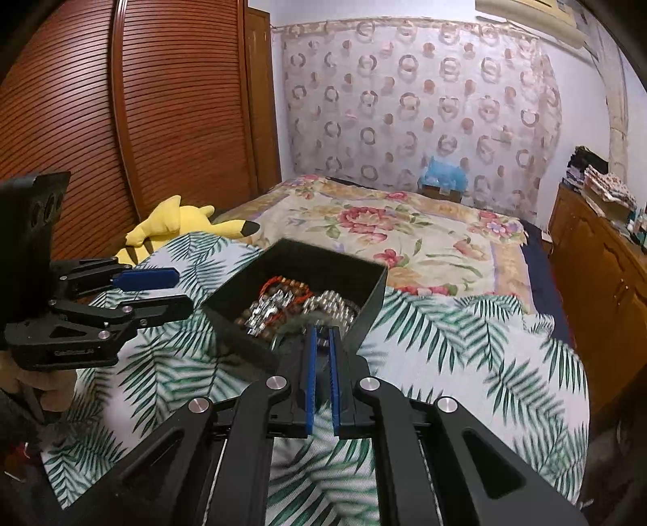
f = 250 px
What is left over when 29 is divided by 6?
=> A remainder of 5
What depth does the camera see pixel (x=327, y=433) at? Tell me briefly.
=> About 16.4 cm from the camera.
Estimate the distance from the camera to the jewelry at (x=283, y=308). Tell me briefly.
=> Roughly 25.5 cm.
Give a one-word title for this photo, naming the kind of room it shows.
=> Bedroom
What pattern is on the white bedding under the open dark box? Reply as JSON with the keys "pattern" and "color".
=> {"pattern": "leaves", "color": "green"}
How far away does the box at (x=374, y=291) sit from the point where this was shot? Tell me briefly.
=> Approximately 20.6 cm.
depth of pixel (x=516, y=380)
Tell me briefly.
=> Looks like 17.0 cm.
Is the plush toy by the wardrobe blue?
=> No, it's yellow.
